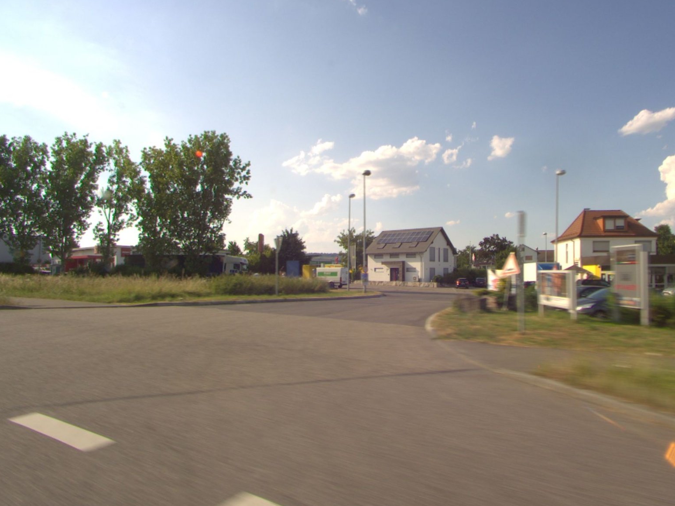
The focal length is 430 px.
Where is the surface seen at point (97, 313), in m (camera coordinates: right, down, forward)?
(-7.65, 1.87, 14.33)

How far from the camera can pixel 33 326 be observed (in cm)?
1127

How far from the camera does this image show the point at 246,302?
19.2m

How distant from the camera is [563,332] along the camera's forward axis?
9.04 meters

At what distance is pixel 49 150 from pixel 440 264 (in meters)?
59.6

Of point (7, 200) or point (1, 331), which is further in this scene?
point (7, 200)

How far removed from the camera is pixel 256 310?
15583 mm

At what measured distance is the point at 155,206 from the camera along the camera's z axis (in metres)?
50.5

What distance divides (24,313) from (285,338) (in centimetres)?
1016

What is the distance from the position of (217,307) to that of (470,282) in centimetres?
6298

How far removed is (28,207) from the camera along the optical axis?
52996mm

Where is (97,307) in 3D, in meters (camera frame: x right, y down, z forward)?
(-8.71, 1.92, 16.29)

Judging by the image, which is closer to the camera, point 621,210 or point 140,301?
point 140,301

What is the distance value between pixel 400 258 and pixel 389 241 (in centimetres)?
463

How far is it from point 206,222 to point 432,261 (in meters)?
36.0

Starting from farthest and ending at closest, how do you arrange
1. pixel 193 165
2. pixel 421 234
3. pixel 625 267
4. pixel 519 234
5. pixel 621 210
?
1. pixel 421 234
2. pixel 621 210
3. pixel 193 165
4. pixel 625 267
5. pixel 519 234

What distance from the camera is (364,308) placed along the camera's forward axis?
16.8 metres

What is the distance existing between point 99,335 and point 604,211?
197 ft

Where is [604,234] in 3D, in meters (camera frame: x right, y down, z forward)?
(32.50, -2.18, 49.97)

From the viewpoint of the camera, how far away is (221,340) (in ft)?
29.6

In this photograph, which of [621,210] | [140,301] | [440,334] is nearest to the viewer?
[440,334]

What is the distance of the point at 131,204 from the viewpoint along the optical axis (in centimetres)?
5263

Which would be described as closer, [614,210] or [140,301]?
[140,301]
